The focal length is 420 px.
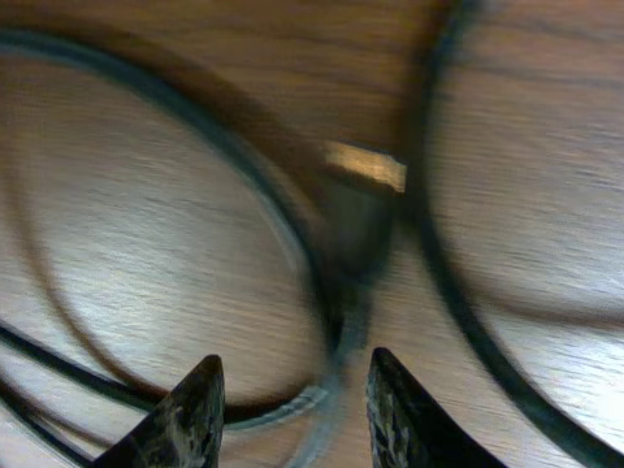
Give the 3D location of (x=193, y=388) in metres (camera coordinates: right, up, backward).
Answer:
(-0.022, -0.029, -0.077)

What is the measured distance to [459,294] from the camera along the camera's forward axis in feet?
0.31

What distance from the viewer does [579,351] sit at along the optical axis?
9.4cm

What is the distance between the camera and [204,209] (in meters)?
0.10

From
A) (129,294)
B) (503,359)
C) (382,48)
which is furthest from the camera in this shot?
(129,294)

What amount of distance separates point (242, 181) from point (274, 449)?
8.8 centimetres

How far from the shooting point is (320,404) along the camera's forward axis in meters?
0.12

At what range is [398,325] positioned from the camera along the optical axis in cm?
10.2

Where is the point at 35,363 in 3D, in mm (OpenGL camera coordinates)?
(-99, -46, -145)

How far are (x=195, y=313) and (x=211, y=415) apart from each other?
39mm

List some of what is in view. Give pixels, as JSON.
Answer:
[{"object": "plug-ended cable", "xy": [354, 247]}]

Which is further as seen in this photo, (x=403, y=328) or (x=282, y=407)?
(x=282, y=407)

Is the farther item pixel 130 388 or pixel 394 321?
pixel 130 388

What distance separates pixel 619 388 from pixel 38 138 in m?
0.15

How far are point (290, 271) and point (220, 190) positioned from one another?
26mm

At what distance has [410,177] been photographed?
0.09 meters

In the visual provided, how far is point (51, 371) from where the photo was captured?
14.5 cm

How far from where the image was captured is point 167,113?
0.09 meters
